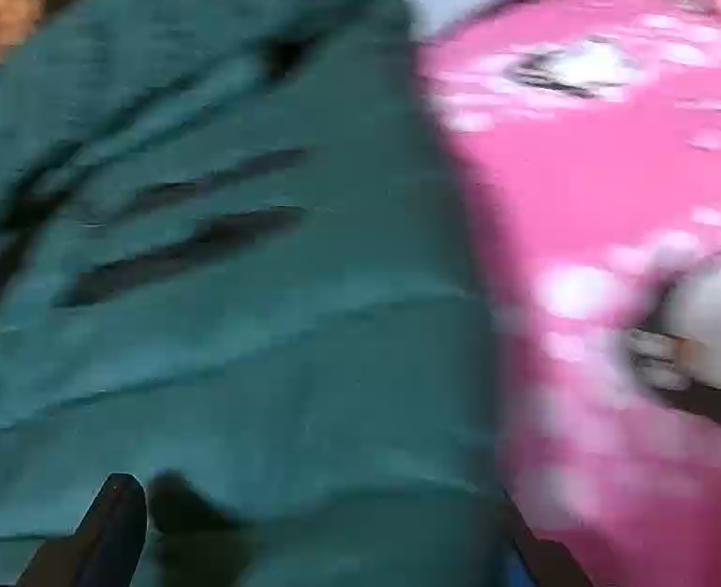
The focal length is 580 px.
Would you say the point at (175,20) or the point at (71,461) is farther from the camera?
The point at (175,20).
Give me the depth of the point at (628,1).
About 242 millimetres.
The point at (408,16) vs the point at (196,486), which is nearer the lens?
The point at (196,486).
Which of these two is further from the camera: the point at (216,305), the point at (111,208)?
The point at (111,208).
